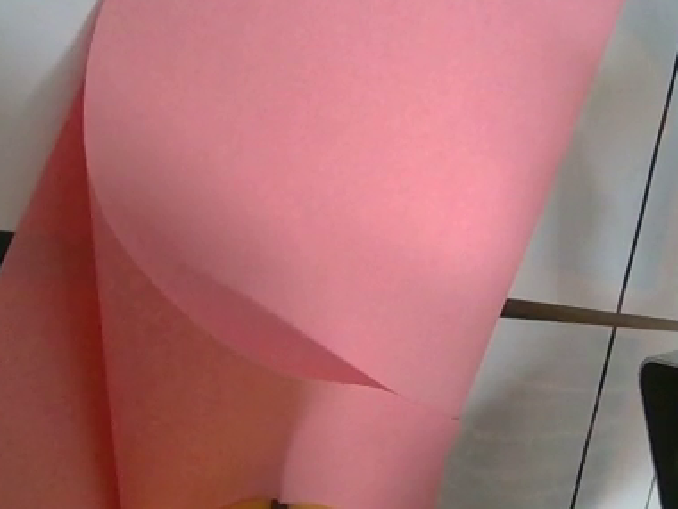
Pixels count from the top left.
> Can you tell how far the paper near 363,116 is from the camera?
10 centimetres
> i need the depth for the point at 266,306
9 centimetres
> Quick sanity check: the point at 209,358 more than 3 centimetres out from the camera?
yes
